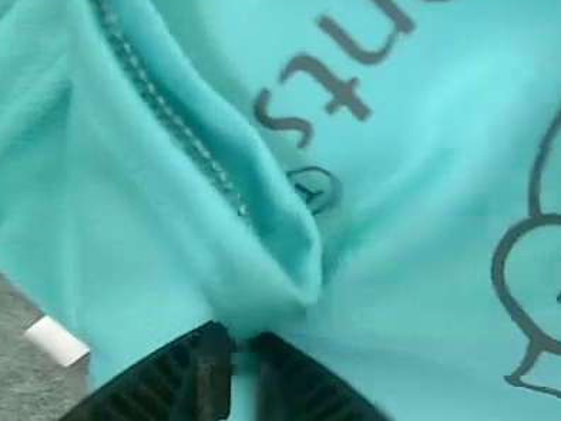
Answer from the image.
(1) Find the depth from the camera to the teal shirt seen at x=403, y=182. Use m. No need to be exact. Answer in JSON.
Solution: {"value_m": 0.14}
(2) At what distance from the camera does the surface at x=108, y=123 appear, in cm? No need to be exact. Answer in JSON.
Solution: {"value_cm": 13}
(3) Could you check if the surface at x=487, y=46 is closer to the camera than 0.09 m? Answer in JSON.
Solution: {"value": false}
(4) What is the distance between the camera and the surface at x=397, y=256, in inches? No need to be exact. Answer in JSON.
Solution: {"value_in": 6}
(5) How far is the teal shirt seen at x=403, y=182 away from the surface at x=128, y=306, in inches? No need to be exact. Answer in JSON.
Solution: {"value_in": 3}
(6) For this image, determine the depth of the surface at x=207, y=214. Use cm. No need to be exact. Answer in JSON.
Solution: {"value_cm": 13}
